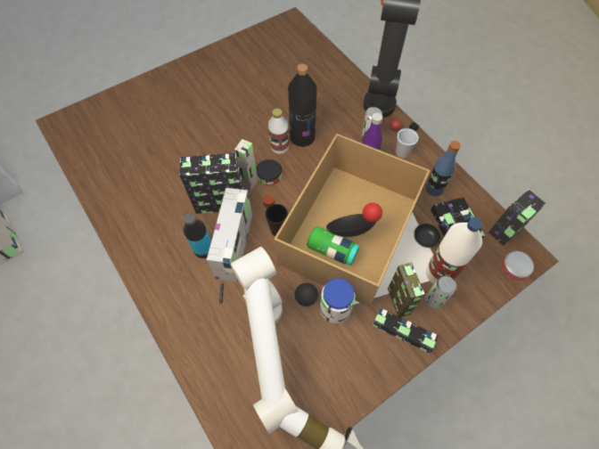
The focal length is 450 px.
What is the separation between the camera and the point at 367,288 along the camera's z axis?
3.822 ft

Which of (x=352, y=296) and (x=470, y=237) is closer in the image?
(x=470, y=237)

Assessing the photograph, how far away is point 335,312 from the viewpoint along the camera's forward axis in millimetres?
1155

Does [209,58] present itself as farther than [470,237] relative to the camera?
Yes

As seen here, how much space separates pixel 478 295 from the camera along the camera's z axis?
4.222 ft

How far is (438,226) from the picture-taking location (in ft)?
4.58

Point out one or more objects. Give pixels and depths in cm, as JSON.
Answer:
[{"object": "cup", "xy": [275, 216], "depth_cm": 136.2}, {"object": "box", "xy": [209, 179], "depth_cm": 126.4}, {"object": "bowl", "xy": [427, 235], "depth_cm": 137.4}]

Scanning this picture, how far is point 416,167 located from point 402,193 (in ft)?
0.51

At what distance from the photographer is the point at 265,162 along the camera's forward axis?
4.831 feet

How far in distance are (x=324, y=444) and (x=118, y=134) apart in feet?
3.94

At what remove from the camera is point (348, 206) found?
1.43m

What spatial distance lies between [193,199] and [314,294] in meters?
0.46

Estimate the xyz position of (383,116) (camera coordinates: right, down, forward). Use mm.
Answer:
(302, -388, 1593)

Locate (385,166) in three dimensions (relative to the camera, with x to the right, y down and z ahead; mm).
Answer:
(264, -179, 1365)

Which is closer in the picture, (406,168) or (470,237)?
(470,237)

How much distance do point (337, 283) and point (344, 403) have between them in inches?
12.16

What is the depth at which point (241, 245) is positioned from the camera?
1.30m

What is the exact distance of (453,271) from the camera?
119.5cm
